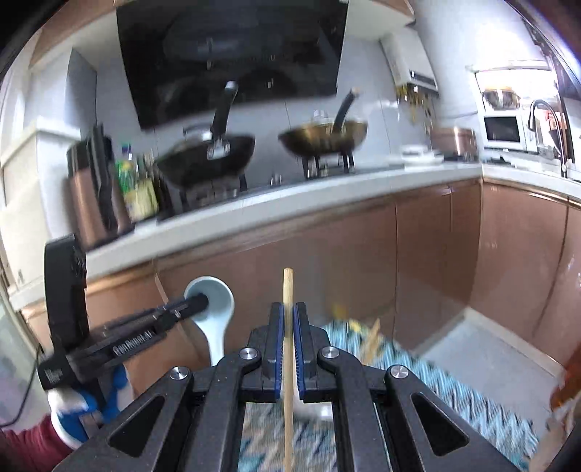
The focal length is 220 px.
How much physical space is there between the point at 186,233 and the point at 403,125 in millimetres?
1359

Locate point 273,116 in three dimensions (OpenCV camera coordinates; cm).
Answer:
(-5.8, -60.9, 86.3)

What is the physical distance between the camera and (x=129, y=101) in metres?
0.617

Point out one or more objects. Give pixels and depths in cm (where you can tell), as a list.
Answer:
- microwave [502,131]
- brass wok [322,136]: 59.8 cm
- white counter [290,196]: 40.7 cm
- blue patterned mat [453,391]: 26.0 cm
- knife block [90,189]
- wooden chopstick [288,290]

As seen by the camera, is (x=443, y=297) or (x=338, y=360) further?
(x=443, y=297)

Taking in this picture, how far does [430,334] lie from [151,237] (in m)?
1.042

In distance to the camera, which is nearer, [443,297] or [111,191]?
[111,191]

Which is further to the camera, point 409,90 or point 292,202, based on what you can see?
point 409,90

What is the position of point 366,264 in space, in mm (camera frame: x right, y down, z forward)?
(195, 28, 523)

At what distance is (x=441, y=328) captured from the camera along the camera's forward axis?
811 millimetres

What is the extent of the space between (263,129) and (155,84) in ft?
1.672

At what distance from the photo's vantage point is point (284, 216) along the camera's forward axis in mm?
415

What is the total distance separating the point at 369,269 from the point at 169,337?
0.499 metres

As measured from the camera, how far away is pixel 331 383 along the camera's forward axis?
69 mm

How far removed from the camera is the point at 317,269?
1.577 ft

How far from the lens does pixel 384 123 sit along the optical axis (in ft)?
3.384

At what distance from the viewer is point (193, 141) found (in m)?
0.465

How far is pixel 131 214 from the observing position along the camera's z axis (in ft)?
1.821
